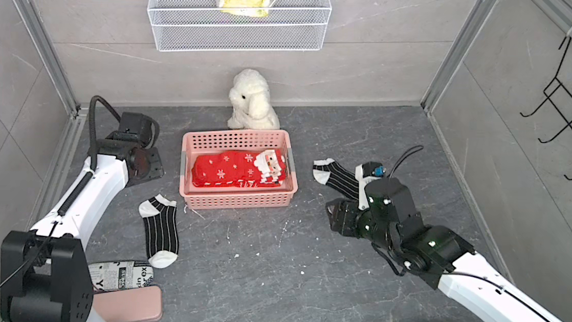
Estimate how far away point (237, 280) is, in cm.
87.2
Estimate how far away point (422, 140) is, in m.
1.15
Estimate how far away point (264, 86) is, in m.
1.00
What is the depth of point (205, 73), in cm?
117.7
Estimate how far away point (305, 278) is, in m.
0.88
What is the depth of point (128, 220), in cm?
97.4
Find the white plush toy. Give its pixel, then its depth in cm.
(248, 96), 99.3 cm
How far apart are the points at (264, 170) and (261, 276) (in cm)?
26.7
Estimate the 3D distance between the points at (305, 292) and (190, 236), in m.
0.31
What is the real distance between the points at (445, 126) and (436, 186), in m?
0.27
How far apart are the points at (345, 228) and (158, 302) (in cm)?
43.5
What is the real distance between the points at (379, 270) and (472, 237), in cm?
26.7
